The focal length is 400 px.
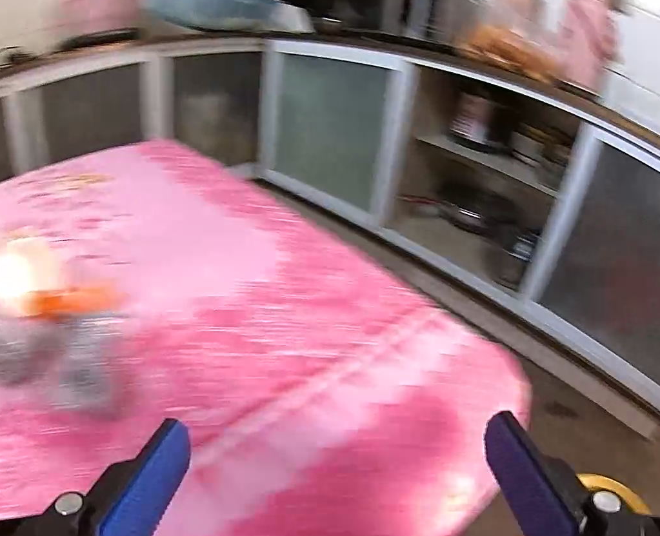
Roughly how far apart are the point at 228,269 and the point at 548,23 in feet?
4.323

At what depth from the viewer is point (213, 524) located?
167 millimetres

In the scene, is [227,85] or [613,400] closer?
[613,400]

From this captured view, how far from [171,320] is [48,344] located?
0.347 ft

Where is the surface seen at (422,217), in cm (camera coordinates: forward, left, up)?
(144.7, -34.5, 19.2)

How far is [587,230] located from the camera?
0.843m

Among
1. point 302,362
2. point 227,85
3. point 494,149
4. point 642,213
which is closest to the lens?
point 302,362

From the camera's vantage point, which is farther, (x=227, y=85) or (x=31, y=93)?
(x=227, y=85)

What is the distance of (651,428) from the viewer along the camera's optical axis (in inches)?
31.63

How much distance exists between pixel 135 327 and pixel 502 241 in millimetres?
1125

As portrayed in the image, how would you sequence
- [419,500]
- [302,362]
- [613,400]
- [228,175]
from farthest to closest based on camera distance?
[613,400] → [228,175] → [302,362] → [419,500]

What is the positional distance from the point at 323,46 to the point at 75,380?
4.210ft

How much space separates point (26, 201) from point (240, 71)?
3.717 ft

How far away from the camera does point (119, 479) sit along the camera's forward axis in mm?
71

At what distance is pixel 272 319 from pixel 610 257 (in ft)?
2.966

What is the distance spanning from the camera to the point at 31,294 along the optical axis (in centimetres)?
26.8

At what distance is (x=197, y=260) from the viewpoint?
378 mm

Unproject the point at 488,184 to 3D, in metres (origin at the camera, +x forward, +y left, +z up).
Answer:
(1.534, -0.654, 0.361)

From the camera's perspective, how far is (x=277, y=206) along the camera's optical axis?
1.632 ft

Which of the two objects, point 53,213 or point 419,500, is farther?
point 53,213

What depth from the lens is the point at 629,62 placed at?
95.1 cm

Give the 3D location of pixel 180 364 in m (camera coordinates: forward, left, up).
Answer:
(0.266, 0.109, -0.068)

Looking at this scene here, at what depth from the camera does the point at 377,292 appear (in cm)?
36.6
